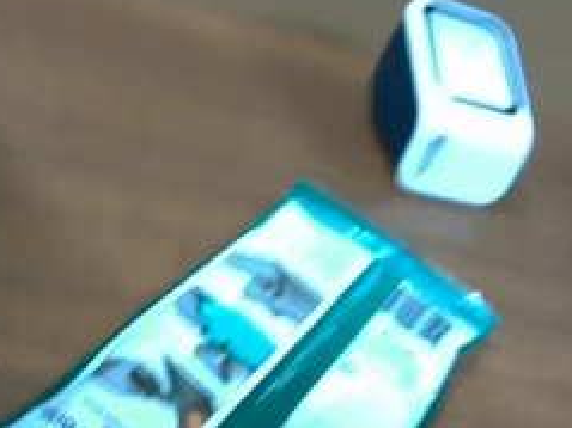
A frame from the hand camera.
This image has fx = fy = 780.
Tell me the distance from the camera to pixel (475, 49). Answer in centimetres.
=> ~55.6 centimeters
From where this photo was taken, how far away is pixel (77, 173)? Answer in centimetres.
=> ~42.5 centimeters
Next: pixel (159, 1) or pixel (192, 144), which is closer to the camera?
=> pixel (192, 144)
If I'm looking through this camera, how far away is pixel (147, 202)? Answer in centimetres.
=> ~43.0 centimeters
Depth estimate for pixel (132, 381), please. Answer in centimetres.
=> ~31.8 centimeters
How far does the camera sit from pixel (412, 13)? Answer in centimetres.
=> ~55.0 centimeters
